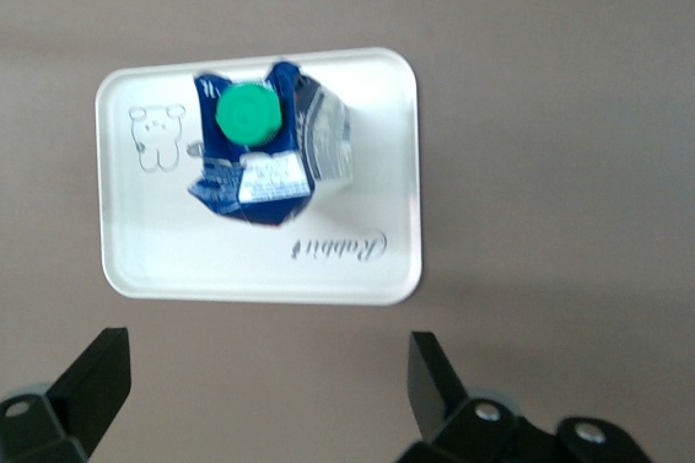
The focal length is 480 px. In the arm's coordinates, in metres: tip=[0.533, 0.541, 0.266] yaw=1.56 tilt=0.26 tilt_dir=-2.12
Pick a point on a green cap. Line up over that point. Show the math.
Green cap: pixel (248, 118)
Where the gripper would land: (358, 240)
Offset right in the picture ~ -0.031 m
Offset up in the picture ~ 0.087 m
Picture right, in the arm's axes = (cos(yaw), sin(yaw)) = (cos(1.56), sin(1.56)) = (0.011, 1.000)
Picture up, in the arm's axes = (-sin(yaw), cos(yaw)) = (-1.000, 0.011)
Move = offset right * picture right + offset up * picture up = -0.031 * (0.011, 1.000) + 0.087 * (-1.000, 0.011) = (-0.087, -0.030) m
New position = tip + move = (0.533, 0.541) + (-0.087, -0.030) = (0.446, 0.511) m
Length of the move = sqrt((-0.087)**2 + (-0.030)**2) = 0.092 m
Lined up to begin with (within 0.02 m)? 0.092 >= 0.02, so no
